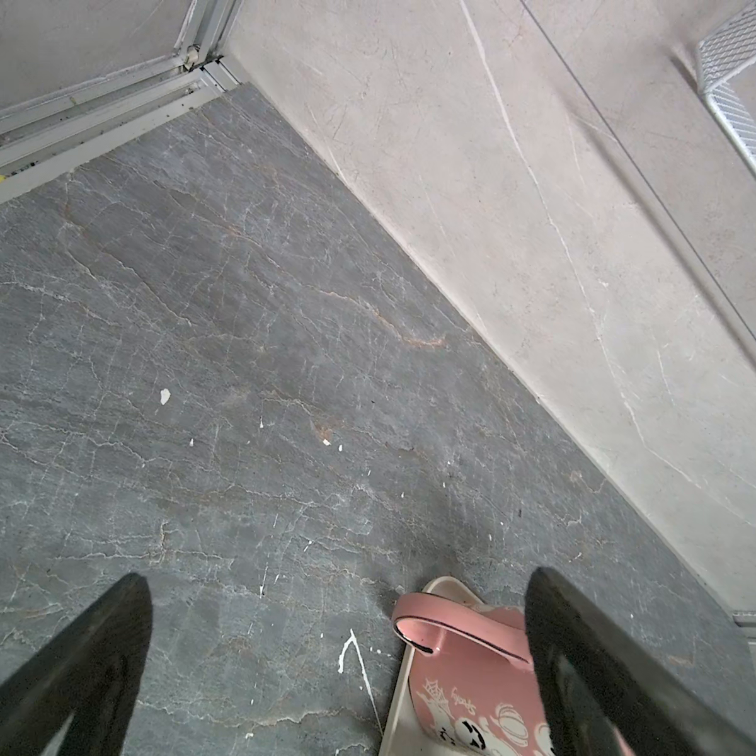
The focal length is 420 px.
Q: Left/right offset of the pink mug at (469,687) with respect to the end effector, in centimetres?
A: 8.3 centimetres to the right
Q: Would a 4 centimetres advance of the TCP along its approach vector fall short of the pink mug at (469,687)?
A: Yes
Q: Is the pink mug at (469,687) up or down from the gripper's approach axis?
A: Down
